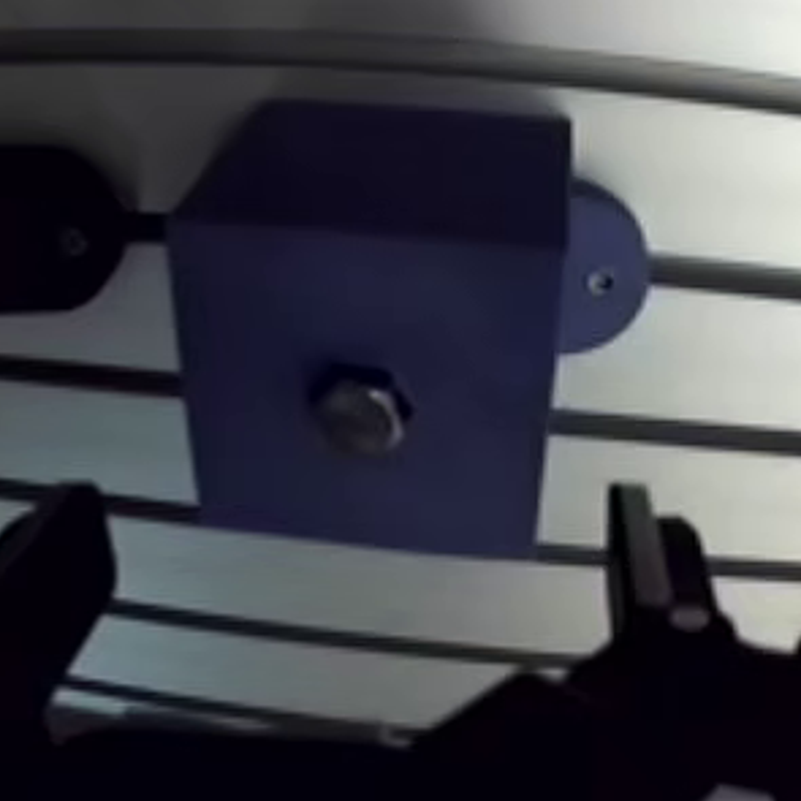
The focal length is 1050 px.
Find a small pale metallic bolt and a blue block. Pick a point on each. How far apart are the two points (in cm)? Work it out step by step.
Small pale metallic bolt: at (362, 405), depth ≈ 19.6 cm
Blue block: at (367, 229), depth ≈ 18.3 cm
Offset across the image ≈ 3.2 cm
Depth offset = 19.6 - 18.3 = 1.3 cm
Straight-line distance = √(offset across the image² + depth offset²) = √(3.2² + 1.3²) = 3.5 cm
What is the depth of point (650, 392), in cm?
28.1
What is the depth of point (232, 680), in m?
0.360
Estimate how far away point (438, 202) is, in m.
0.195
